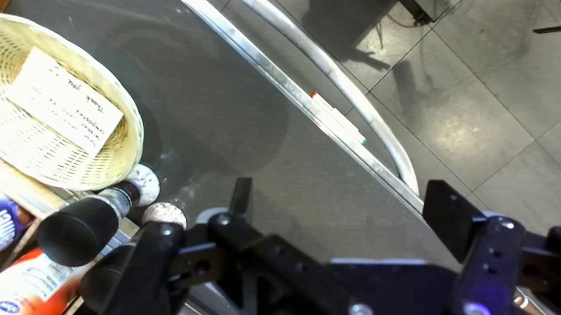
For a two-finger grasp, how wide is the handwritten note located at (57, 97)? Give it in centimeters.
Maybe 7 cm.

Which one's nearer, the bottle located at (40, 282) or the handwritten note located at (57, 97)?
The nearer one is the bottle.

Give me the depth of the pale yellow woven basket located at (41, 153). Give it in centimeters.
About 38 cm from the camera.

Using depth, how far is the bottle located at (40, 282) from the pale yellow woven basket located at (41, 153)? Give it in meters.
It comes to 0.15 m.

